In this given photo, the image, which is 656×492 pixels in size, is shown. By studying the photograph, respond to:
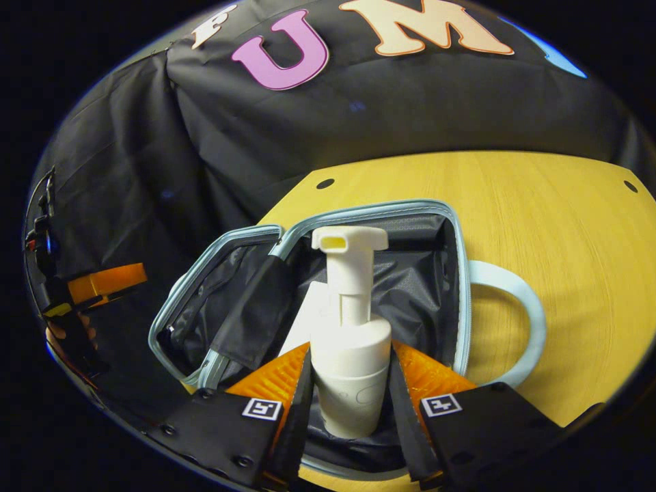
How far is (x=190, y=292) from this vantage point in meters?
0.350

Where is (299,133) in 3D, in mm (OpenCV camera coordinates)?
(-97, -397, 596)

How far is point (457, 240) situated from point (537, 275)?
138 mm

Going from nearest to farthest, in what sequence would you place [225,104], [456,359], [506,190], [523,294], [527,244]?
1. [456,359]
2. [523,294]
3. [527,244]
4. [506,190]
5. [225,104]

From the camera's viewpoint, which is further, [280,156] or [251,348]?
[280,156]

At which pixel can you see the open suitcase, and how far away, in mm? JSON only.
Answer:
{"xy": [452, 225], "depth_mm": 203}

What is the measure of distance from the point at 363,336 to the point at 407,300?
6.40 inches

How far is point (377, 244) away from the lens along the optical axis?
0.095m

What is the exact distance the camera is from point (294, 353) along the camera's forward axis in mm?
118

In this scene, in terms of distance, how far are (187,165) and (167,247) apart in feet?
1.214

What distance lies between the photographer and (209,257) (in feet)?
1.284

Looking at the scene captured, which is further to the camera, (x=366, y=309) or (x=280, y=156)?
(x=280, y=156)

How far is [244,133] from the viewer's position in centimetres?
64.2

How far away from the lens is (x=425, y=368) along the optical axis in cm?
8.9

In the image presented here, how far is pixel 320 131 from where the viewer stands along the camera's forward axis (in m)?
0.569

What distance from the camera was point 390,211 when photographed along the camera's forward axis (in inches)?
10.13

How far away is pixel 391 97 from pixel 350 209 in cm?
41.3

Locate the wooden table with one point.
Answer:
(561,225)

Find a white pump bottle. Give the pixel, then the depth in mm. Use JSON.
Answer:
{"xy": [350, 355], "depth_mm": 88}

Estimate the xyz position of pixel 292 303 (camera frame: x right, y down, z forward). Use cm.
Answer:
(-5.0, 8.8, 28.3)
